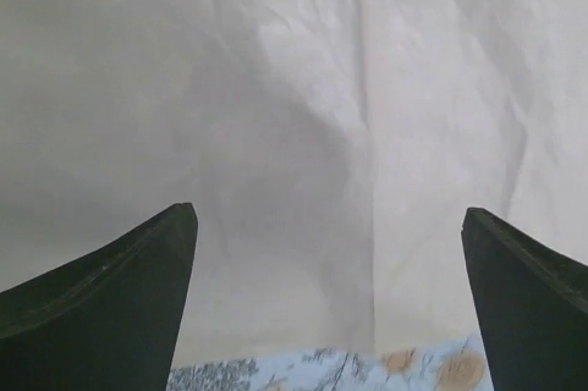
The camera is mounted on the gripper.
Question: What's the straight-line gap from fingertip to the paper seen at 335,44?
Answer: about 3.6 inches

